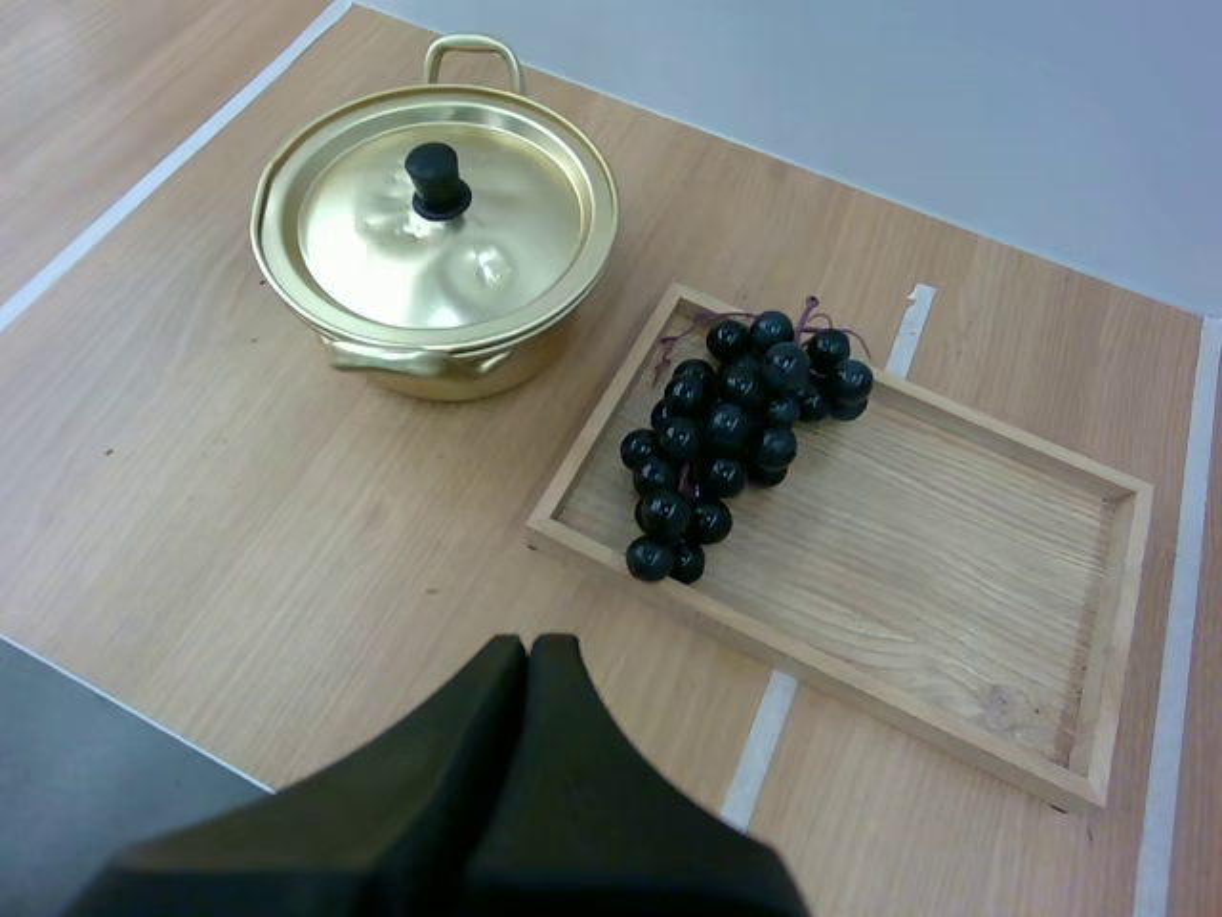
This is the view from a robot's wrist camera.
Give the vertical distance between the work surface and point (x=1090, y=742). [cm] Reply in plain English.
Point (x=1090, y=742) is 2.2cm above the work surface.
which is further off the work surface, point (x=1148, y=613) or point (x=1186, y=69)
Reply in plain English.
The one that's higher is point (x=1186, y=69).
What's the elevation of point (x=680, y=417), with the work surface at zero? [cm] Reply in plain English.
Measured up from the work surface, point (x=680, y=417) is at 5.2cm.
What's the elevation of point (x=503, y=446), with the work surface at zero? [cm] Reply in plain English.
Point (x=503, y=446) is 0.0cm above the work surface.
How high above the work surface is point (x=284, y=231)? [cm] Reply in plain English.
Relative to the work surface, the height of point (x=284, y=231) is 7.2cm.
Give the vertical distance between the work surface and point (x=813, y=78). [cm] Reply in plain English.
Point (x=813, y=78) is 3.6cm above the work surface.
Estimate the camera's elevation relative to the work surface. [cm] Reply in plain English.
The lens's height over the work surface is 33.4cm.
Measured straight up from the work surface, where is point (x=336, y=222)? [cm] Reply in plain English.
Relative to the work surface, the height of point (x=336, y=222) is 7.3cm.
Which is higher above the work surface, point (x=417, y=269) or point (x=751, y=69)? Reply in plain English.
The one that's higher is point (x=417, y=269).
